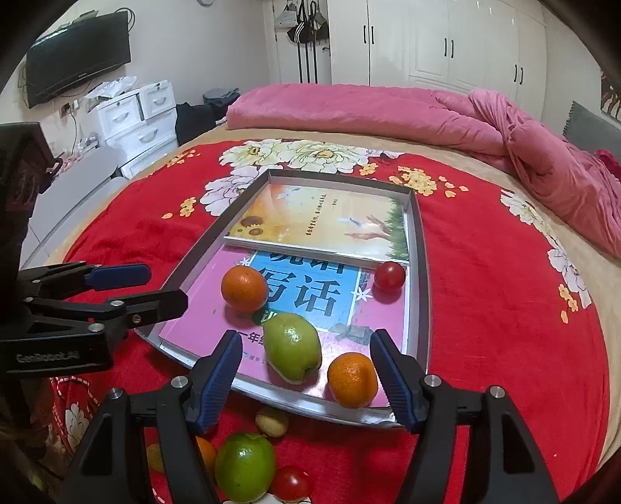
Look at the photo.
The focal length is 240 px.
<question>Treated as a south-up map, would the sunflower book lie to the north of the small orange at (352,379)?
A. yes
B. no</question>
<answer>B</answer>
<question>Flicking between left and right images of a stereo camera here, which would appear to jump more: the small pale fruit at (272,422) or the cherry tomato at (389,275)?
A. the small pale fruit
B. the cherry tomato</question>
<answer>A</answer>
<question>If a spotlight sweeping sideways lit the green apple first and then the cherry tomato at (389,275), which way was it moving, right or left?
A. right
B. left</question>
<answer>A</answer>
<question>Scanning upward from the bottom edge of the image, which of the green apple or the sunflower book do you hit first?
A. the sunflower book
B. the green apple</question>
<answer>B</answer>
